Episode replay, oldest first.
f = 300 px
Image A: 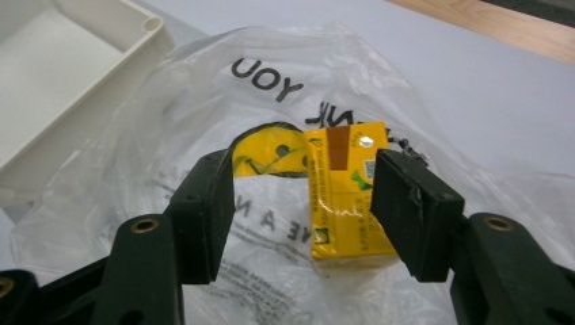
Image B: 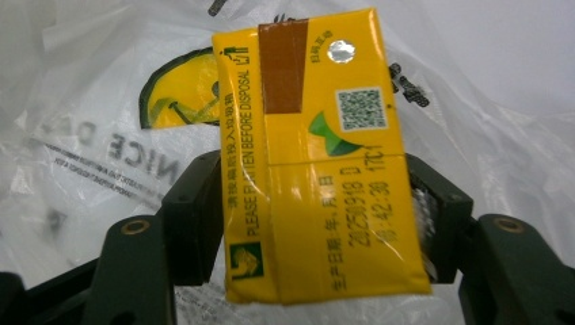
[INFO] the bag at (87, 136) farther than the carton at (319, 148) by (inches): 4
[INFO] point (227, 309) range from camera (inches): 6
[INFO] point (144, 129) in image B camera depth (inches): 7
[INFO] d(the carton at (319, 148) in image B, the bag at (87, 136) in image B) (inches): 7
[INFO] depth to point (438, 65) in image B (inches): 7
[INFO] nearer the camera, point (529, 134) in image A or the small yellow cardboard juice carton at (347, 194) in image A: small yellow cardboard juice carton at (347, 194) in image A
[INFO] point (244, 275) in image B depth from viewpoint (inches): 3
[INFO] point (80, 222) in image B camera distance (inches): 7
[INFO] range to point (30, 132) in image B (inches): 7
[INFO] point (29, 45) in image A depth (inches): 15
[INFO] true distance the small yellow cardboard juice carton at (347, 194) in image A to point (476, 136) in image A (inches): 7
